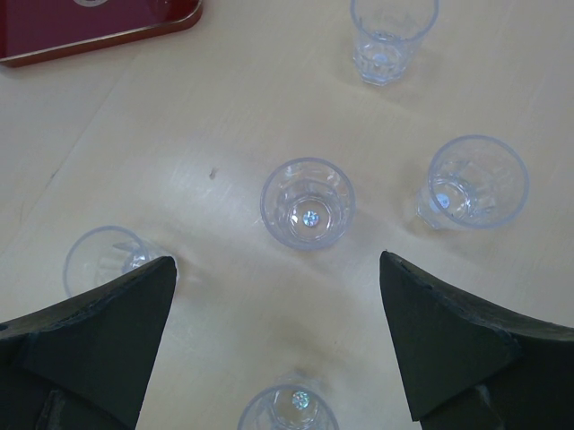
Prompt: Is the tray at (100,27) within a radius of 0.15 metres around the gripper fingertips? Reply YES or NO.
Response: NO.

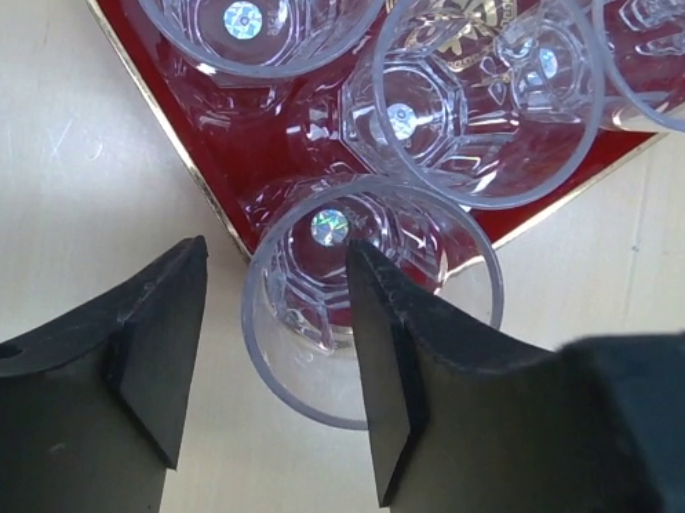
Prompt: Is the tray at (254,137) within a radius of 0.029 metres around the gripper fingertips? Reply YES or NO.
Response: NO.

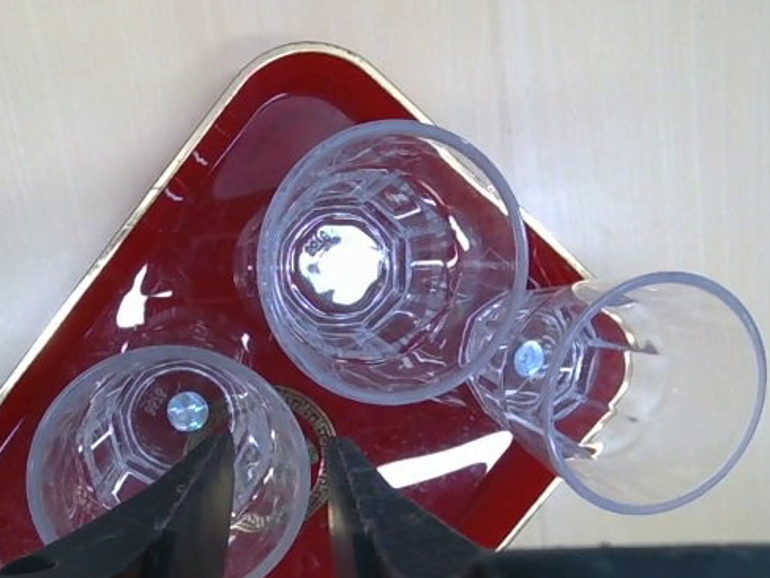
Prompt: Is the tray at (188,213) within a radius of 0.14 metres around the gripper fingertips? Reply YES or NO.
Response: YES.

